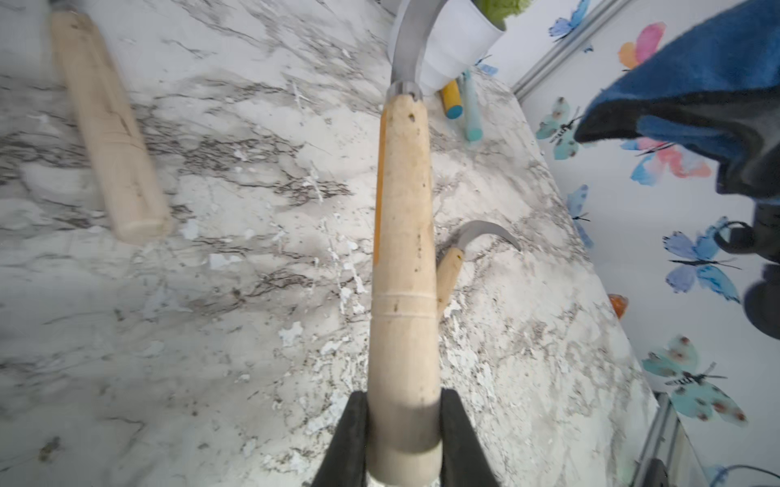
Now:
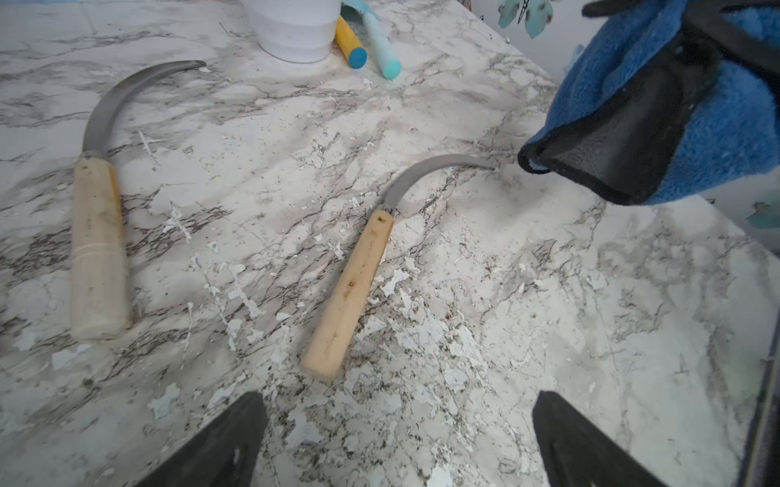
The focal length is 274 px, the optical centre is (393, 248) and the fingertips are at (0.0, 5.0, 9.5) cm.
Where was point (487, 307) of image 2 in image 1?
[502, 355]
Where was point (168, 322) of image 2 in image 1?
[299, 267]
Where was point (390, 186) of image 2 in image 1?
[460, 230]
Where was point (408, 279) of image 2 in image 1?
[459, 310]
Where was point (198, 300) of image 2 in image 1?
[323, 259]
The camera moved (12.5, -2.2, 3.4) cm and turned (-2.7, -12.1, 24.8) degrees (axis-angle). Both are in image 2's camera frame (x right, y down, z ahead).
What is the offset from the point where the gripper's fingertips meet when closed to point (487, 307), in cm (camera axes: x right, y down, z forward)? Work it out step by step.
Match in image 1: (502, 355)
Lens distortion: small
Corrected for the turn = (502, 355) rotated by (2.7, 12.1, -24.8) degrees = (611, 279)
Disparity in x = 611 - 487 = 124 px
Pixels from centre = 611 - 393 = 218 px
Depth = (focal length · move right - pixels from centre · move ahead) / disparity = (274 · 12.5 - 218 · 3.4) / 124 = (3425 - 741.2) / 124 = 2683.8 / 124 = 21.6 cm
Right of the camera ≈ 7.4 cm
Down from the camera ≈ 4.3 cm
Offset = (right, down, depth) - fingertips = (7.4, 4.3, 21.6) - (0.0, 5.0, 9.5) = (7.4, -0.7, 12.1) cm
Between the fingers? no
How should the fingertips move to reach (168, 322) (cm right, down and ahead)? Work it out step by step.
Match in image 1: (299, 267)
Lens distortion: small
Corrected for the turn = (299, 267) rotated by (2.7, 12.1, -24.8) degrees = (372, 278)
Disparity in x = 372 - 168 = 204 px
Pixels from centre = 372 - 393 = -21 px
Depth = (focal length · move right - pixels from centre · move ahead) / disparity = (274 · 12.5 - (-21) · 3.4) / 204 = (3425 - (-71.4)) / 204 = 3496.4 / 204 = 17.1 cm
Right of the camera ≈ -14.1 cm
Down from the camera ≈ 4.3 cm
Offset = (right, down, depth) - fingertips = (-14.1, 4.3, 17.1) - (0.0, 5.0, 9.5) = (-14.1, -0.7, 7.6) cm
Between the fingers? no
